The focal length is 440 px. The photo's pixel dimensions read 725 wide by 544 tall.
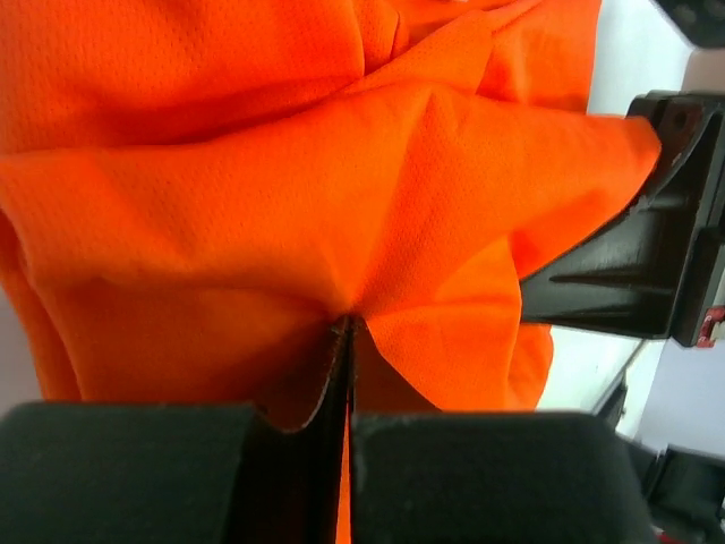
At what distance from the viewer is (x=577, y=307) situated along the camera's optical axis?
0.207 m

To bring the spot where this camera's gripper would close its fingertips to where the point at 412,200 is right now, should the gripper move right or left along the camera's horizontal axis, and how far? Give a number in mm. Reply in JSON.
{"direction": "right", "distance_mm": 21}

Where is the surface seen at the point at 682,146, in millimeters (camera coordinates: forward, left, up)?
(167, -120, 49)

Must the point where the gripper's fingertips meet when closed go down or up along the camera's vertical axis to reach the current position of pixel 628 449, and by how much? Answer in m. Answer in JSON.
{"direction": "down", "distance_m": 0.173}

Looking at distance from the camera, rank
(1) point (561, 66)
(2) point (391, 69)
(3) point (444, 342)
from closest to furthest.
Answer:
1. (2) point (391, 69)
2. (3) point (444, 342)
3. (1) point (561, 66)

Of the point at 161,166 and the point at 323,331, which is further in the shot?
the point at 323,331

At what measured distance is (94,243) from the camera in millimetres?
88

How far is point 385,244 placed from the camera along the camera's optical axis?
0.136m

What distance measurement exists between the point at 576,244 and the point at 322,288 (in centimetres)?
12.5

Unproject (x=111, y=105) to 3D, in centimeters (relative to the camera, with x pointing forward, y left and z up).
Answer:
(9.1, 5.4, 3.6)

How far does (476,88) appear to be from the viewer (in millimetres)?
154

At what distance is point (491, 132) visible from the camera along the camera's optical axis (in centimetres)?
14.0

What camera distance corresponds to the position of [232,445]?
0.113ft

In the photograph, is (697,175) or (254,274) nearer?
(254,274)

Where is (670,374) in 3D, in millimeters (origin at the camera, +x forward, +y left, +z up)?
(733, -504, -166)

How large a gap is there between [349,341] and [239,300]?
0.106ft

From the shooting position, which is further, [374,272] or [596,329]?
[596,329]

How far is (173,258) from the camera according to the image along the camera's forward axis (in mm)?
97

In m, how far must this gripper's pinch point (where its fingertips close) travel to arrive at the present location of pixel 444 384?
0.039

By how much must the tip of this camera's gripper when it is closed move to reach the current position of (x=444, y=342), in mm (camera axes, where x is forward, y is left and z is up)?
(10, -35, 0)

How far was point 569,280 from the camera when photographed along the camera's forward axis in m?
0.202

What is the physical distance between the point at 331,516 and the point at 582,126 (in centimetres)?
15.6

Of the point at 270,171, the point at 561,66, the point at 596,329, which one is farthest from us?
the point at 596,329

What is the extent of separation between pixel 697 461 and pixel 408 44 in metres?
0.527

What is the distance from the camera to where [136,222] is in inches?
3.64

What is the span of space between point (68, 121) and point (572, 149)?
0.494ft

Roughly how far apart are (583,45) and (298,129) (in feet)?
0.471
